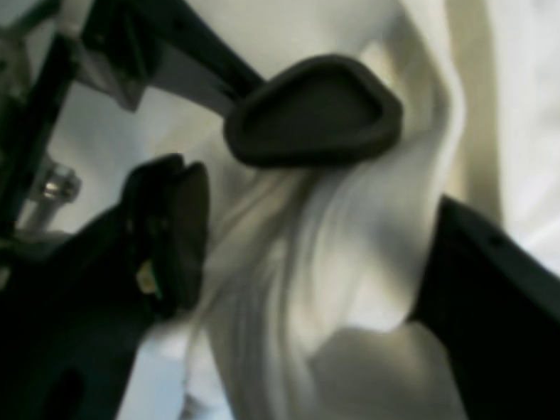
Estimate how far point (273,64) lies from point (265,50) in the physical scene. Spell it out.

One centimetre.

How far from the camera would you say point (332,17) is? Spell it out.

Twenty centimetres.

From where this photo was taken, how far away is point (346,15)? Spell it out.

Twenty centimetres.

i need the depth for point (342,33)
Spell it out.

Twenty centimetres.

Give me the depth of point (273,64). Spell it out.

Twenty-one centimetres.

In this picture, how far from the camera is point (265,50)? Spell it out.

Twenty-one centimetres.

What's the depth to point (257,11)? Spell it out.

Twenty-one centimetres.

